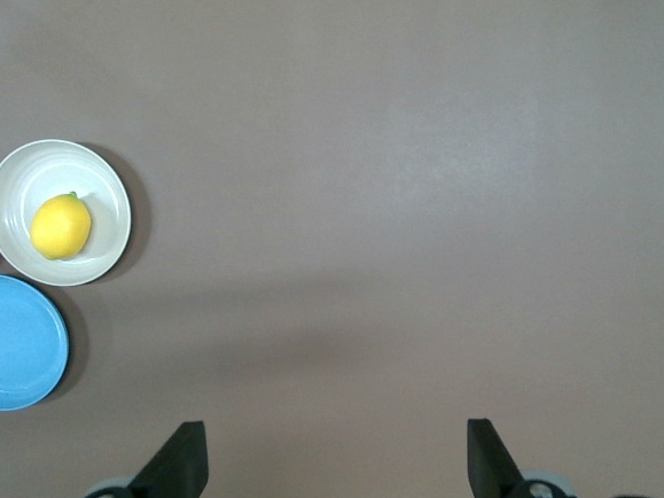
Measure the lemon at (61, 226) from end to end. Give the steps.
Real size: about 8.1 cm
Edges: (38, 250), (84, 204)
Size in pixels = sqrt((84 - 38)^2 + (250 - 204)^2) = 65 px
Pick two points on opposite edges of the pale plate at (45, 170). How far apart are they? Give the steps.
Real size: about 19.4 cm
Edges: (64, 141), (64, 285)
Size in pixels = 285 - 141 = 144 px
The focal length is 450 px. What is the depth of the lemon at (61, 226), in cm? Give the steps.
Depth = focal length * real size / size in pixels = 450 * 8.1 / 65 = 56.1 cm
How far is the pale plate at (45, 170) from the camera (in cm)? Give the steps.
Depth = focal length * real size / size in pixels = 450 * 19.4 / 144 = 60.6 cm
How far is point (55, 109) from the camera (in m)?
0.602
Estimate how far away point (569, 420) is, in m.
0.633
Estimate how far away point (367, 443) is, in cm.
64.3
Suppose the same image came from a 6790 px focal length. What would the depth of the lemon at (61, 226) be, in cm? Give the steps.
Depth = focal length * real size / size in pixels = 6790 * 8.1 / 65 = 846.1 cm
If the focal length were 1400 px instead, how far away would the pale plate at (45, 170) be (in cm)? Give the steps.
Depth = focal length * real size / size in pixels = 1400 * 19.4 / 144 = 188.6 cm
